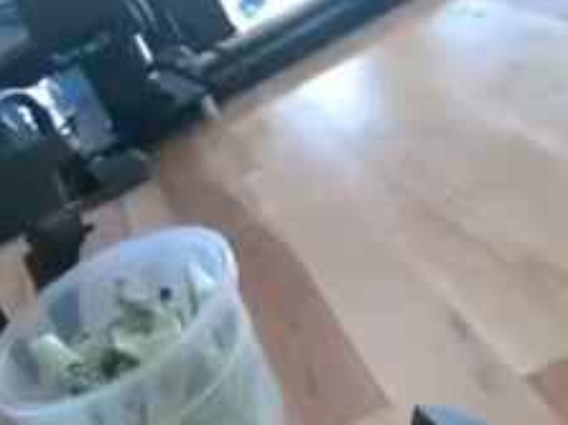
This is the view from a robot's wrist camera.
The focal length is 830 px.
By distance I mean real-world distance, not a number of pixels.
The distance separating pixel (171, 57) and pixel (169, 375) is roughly 53.8 cm.
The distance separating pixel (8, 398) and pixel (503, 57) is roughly 40.9 cm.
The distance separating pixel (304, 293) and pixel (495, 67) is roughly 22.6 cm.
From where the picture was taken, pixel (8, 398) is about 28.3 cm away.
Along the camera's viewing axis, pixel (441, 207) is 44.5 cm out.
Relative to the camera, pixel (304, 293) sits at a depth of 42.7 cm.
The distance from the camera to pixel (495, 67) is 56.6 cm.
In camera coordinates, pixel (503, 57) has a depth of 57.5 cm.
